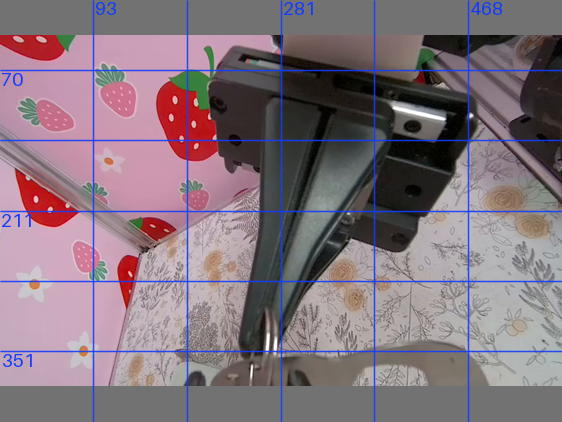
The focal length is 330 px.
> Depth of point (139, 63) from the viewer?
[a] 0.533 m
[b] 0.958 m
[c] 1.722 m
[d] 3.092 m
[a] 0.533 m
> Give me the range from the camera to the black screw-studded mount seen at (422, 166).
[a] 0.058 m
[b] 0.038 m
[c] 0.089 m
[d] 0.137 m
[d] 0.137 m
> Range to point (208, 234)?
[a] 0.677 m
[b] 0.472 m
[a] 0.677 m
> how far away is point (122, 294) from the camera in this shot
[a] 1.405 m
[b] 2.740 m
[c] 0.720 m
[c] 0.720 m
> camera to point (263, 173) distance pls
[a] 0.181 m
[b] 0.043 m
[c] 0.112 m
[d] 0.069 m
[c] 0.112 m
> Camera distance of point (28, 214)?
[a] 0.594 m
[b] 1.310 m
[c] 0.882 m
[a] 0.594 m
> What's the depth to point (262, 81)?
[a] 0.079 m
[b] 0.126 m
[b] 0.126 m
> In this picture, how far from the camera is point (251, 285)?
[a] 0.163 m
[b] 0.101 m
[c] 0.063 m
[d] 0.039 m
[b] 0.101 m
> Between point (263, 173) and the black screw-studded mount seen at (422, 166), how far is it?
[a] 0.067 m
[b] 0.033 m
[a] 0.067 m
